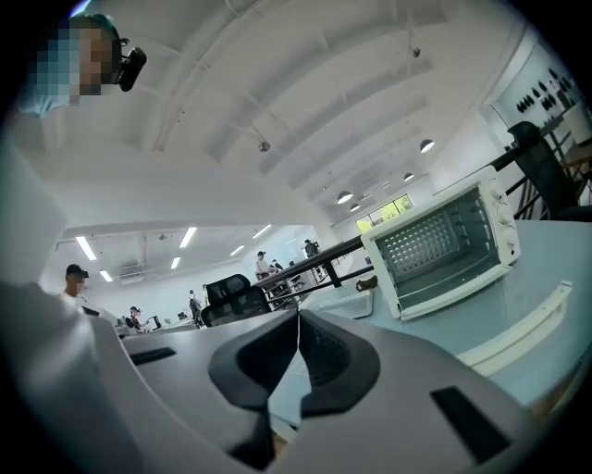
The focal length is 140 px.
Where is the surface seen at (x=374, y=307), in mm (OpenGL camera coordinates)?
(280, -246, -457)

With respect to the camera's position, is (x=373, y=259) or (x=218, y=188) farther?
(x=218, y=188)

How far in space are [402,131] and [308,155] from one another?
3.128 metres

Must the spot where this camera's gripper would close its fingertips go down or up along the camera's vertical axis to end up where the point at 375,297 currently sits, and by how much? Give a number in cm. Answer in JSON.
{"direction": "down", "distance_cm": 18.2}

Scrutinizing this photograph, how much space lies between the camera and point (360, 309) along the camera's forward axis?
19.28 inches

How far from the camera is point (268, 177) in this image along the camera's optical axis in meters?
3.867

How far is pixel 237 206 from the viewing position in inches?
103.66

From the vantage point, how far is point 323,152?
11.717 feet

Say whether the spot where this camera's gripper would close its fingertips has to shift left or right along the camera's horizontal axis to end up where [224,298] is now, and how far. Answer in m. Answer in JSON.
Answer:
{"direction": "left", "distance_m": 0.538}

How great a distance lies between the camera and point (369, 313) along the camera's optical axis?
16.43 inches

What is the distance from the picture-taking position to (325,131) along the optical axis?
9.683 feet

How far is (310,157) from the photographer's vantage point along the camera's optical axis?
3.664m

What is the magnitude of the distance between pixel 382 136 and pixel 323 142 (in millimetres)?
1946

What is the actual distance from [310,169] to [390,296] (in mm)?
4526

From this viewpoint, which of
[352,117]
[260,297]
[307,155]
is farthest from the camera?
[307,155]

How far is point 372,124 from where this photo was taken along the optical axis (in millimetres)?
2878

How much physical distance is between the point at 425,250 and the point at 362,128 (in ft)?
13.754

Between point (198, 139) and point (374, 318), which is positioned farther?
point (198, 139)

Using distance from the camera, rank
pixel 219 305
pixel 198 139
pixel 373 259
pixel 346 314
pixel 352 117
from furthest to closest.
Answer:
pixel 352 117, pixel 198 139, pixel 219 305, pixel 346 314, pixel 373 259

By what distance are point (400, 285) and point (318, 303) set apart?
0.471m

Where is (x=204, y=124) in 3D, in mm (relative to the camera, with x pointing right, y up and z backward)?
(-1558, 1942, -1647)

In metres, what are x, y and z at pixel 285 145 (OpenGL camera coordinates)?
(-0.332, 2.340, -3.011)

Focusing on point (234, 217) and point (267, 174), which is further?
point (267, 174)

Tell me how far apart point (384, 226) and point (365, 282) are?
414 millimetres

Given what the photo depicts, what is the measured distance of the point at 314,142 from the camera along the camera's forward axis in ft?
10.428

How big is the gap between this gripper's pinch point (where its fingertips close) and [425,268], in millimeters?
612

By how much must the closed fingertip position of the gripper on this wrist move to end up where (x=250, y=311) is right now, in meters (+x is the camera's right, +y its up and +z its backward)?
(-0.363, -0.476, -0.859)
